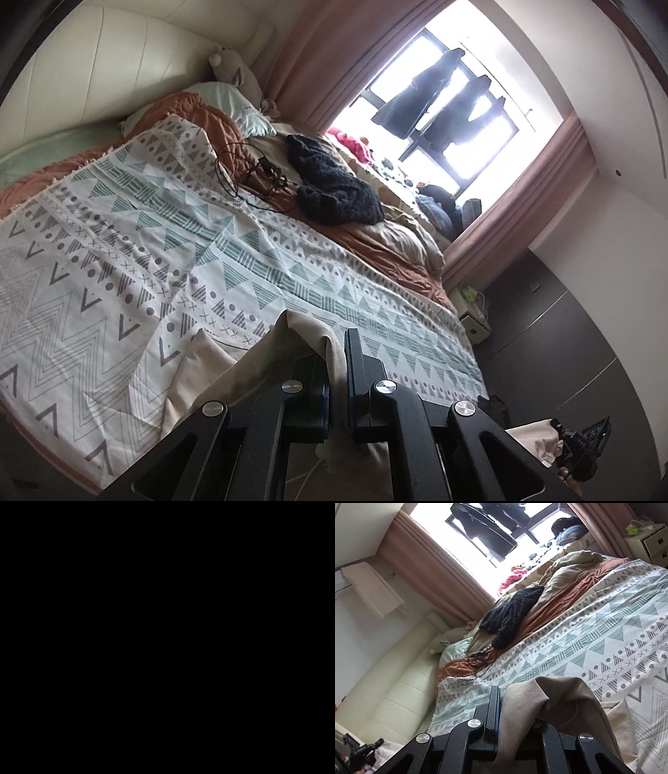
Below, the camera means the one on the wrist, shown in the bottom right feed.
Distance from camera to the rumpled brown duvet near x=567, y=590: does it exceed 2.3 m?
No.

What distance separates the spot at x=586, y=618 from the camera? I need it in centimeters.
66.5 cm.

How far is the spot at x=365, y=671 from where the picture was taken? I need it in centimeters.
108.5 cm.

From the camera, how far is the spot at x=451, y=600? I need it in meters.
1.863 m.

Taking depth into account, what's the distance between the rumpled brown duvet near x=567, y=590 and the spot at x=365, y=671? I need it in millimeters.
1734 mm.

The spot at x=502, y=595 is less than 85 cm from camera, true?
No.

